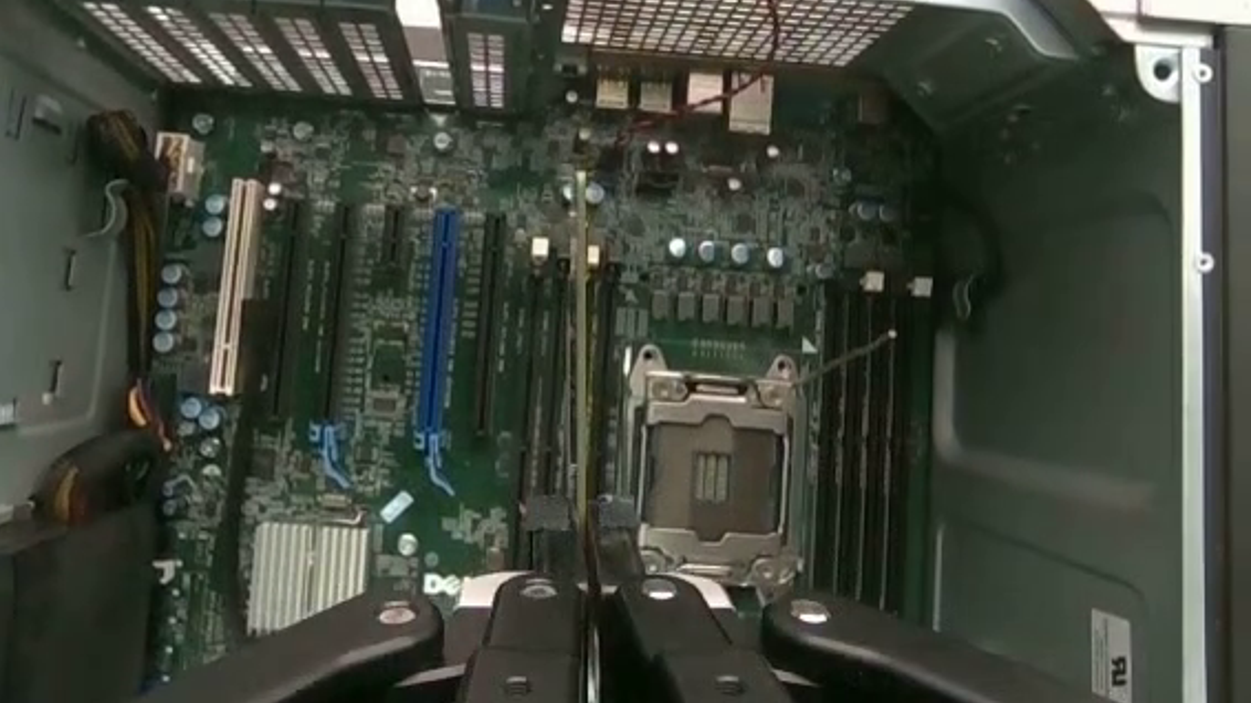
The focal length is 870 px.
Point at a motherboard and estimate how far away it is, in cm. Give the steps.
Position in the image: (434, 319)
Edges: (153, 387), (908, 363)
Size in the image = √((908 - 153)² + (387 - 363)²) = 755 px
Actual size ≈ 30.6 cm
Distance from the camera = focal length × actual size / size in the image = 870 × 30.6 / 755 = 35.3 cm
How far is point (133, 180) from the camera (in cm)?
30.4
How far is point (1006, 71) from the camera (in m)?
0.267
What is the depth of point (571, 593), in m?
0.109
